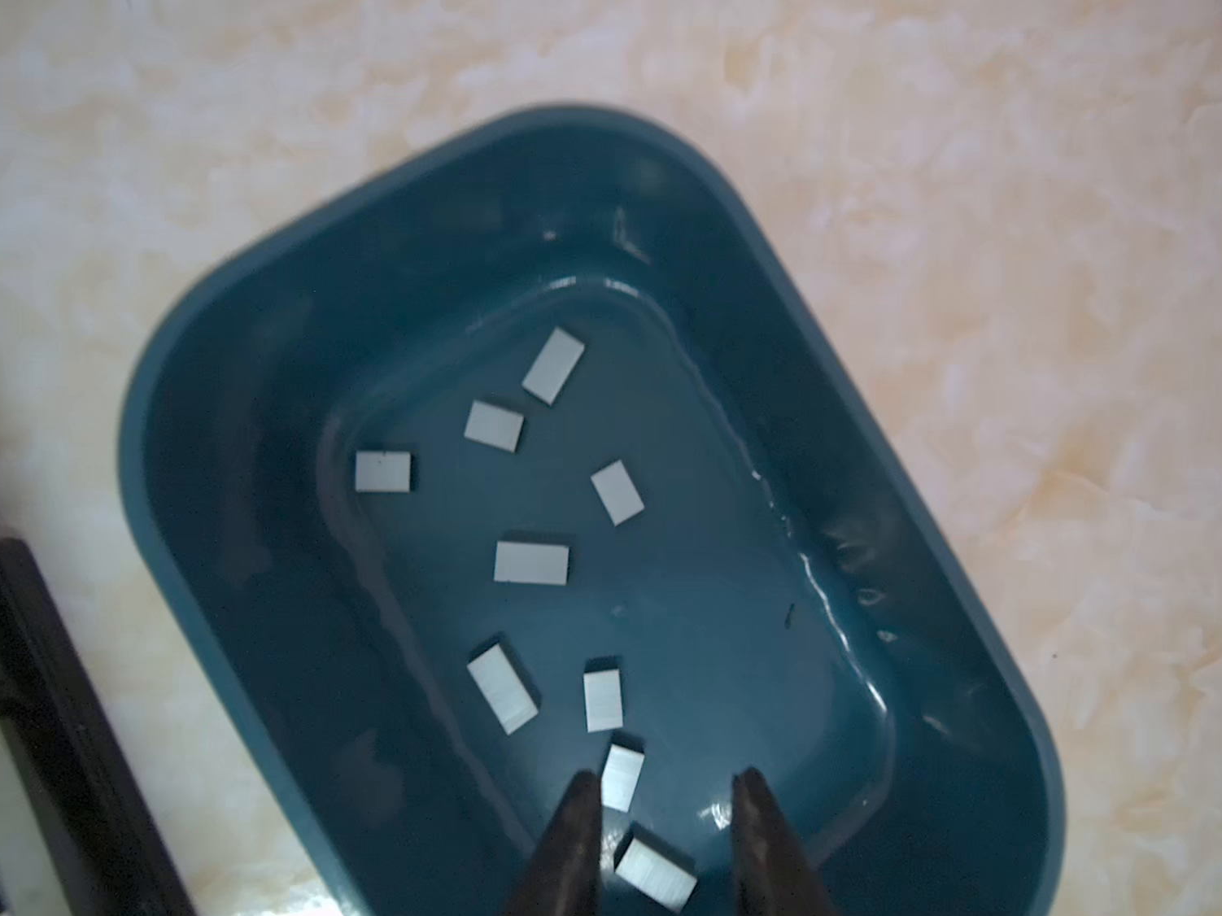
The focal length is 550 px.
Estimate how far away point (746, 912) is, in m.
0.07
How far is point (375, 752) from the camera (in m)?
0.15
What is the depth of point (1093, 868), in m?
0.21
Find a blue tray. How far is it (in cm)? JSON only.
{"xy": [783, 608], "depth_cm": 20.1}
